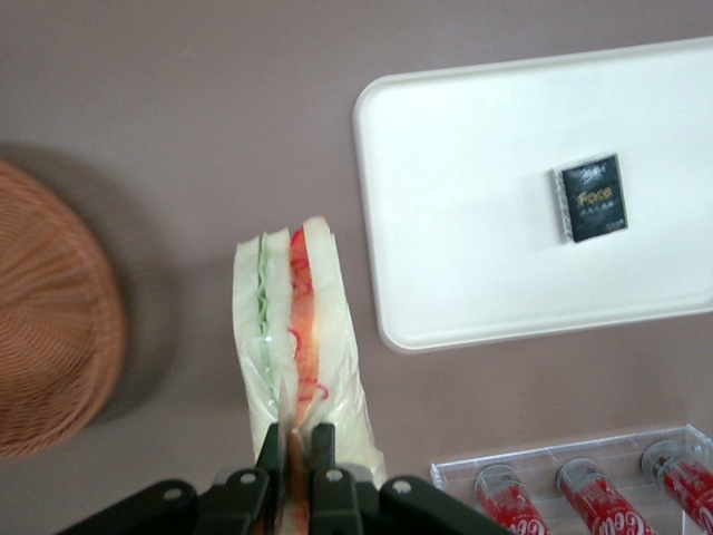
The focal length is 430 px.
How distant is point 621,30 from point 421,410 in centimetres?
42.2

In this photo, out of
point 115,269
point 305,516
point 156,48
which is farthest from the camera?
point 115,269

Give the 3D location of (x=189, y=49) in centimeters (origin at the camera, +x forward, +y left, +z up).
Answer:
(38.5, 15.2, 20.0)

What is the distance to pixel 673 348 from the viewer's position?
18.66 inches

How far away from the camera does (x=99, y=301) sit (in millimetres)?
376

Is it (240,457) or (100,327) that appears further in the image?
(240,457)

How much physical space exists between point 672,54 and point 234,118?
0.413m

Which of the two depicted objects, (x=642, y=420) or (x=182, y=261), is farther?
(x=642, y=420)

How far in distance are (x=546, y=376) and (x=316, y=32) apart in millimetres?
420

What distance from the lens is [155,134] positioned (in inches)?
15.75

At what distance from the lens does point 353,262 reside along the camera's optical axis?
43.6 centimetres

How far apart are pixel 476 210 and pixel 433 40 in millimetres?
161

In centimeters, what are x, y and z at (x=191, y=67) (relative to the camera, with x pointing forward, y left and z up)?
(38.9, 15.2, 18.6)

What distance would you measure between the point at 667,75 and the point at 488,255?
0.235m

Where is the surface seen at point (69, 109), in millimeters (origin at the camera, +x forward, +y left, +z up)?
(392, 265, 149)

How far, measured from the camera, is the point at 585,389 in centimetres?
48.1

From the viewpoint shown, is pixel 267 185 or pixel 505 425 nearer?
pixel 267 185

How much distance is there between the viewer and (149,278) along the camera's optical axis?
0.430 meters

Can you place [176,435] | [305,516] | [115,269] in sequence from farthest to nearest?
[176,435], [115,269], [305,516]

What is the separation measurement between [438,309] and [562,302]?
13.3 centimetres

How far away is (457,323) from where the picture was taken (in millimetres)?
454

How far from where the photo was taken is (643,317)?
1.520 feet

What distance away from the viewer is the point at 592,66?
0.401 m
